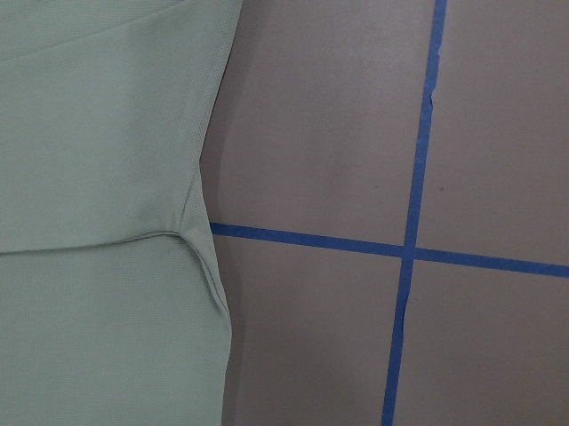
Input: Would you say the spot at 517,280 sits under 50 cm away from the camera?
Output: yep
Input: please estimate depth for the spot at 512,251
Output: 34.7 cm
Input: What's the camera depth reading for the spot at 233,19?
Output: 35.3 cm
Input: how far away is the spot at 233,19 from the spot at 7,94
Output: 20.4 cm
